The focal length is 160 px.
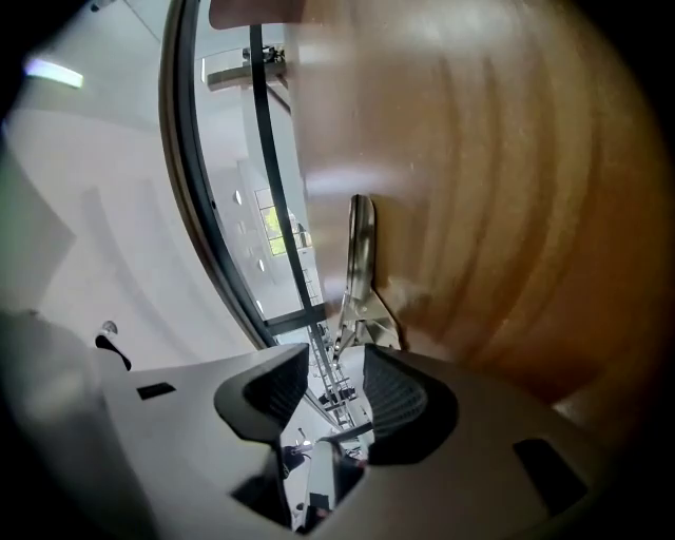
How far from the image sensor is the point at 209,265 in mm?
361

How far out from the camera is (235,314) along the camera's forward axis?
45.7 centimetres

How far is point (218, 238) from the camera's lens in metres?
0.354

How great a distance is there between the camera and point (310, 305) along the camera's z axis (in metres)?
0.555

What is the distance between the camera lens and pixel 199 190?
0.284 metres

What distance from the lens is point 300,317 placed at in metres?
0.551
